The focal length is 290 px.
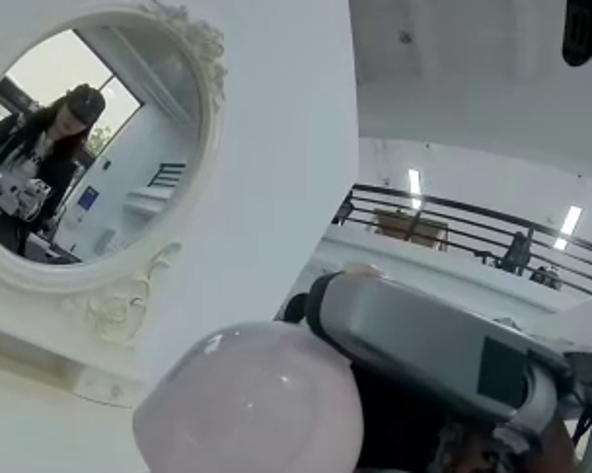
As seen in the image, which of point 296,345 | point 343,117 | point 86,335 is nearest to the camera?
point 296,345

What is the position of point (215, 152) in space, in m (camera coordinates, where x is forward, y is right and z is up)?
(0.759, -0.202, 0.220)

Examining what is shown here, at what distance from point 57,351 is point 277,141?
0.827 metres

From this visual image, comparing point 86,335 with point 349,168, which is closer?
point 86,335

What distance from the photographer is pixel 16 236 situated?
457 mm

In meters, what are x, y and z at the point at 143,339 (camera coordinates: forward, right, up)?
(0.671, -0.400, -0.251)

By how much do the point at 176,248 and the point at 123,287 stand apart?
164 millimetres

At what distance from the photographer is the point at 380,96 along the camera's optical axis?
5.107 metres

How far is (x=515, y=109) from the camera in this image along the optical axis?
160.09 inches

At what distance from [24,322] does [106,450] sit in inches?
11.80

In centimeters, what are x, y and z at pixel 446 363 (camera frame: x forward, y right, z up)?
(8.1, 4.8, -3.7)

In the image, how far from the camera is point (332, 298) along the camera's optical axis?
0.302 ft

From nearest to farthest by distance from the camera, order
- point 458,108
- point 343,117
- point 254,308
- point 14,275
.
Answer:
point 14,275 → point 254,308 → point 343,117 → point 458,108

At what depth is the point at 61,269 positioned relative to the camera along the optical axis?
509 mm

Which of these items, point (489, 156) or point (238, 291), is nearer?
point (238, 291)

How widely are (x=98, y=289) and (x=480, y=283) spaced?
9.921 feet

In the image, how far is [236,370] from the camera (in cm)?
7.2

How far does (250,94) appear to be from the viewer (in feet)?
2.687

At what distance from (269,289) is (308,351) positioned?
1.035 m

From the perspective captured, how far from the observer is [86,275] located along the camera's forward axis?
0.540 meters

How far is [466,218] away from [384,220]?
41.25 inches

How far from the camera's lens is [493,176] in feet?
15.060

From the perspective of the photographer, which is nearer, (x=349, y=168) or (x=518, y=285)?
(x=349, y=168)
